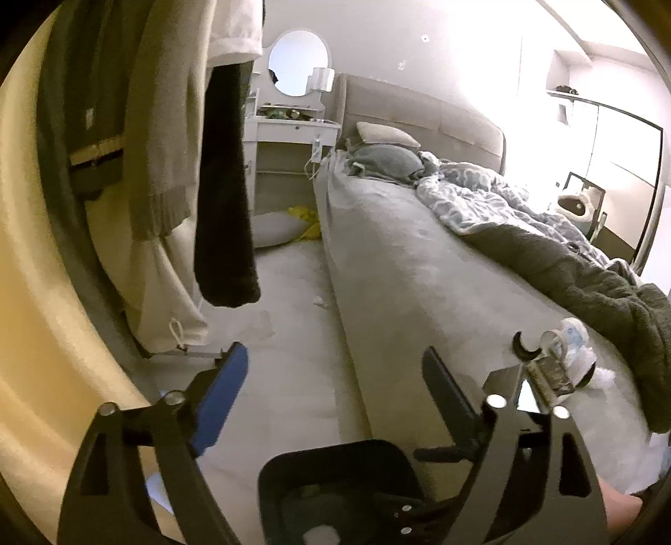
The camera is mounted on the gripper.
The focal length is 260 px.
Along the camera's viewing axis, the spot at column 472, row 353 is 31.2 centimetres out.
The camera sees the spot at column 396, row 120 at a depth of 146.9 centimetres.
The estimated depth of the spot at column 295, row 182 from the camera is 162.5 centimetres.
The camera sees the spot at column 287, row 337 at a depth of 84.1 centimetres.
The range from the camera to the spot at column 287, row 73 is 130.6 centimetres.
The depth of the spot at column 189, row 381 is 61.3 centimetres.
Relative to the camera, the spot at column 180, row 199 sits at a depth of 23.0 centimetres.
